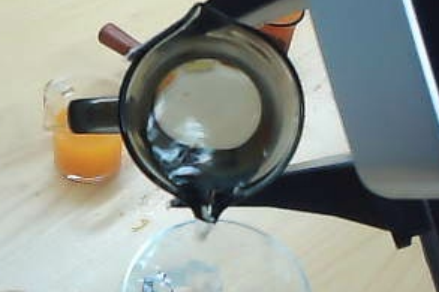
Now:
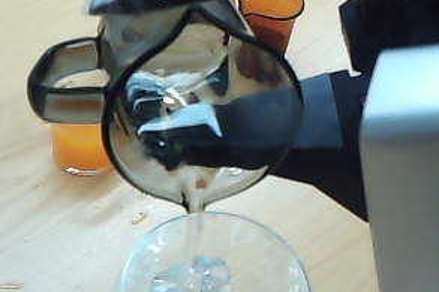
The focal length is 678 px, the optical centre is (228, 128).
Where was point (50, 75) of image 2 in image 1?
moved
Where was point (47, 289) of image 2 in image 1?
out of view
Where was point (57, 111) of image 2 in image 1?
moved
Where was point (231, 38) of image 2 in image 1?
moved
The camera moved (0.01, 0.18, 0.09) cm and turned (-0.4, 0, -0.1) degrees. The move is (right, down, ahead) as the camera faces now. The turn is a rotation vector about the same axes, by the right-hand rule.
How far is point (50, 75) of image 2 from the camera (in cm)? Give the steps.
In image 1: it moved, so can't triangulate
Depth ≈ 20.9 cm
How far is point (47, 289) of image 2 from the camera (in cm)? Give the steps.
In image 1: out of view, so can't triangulate
Depth ≈ 43.2 cm
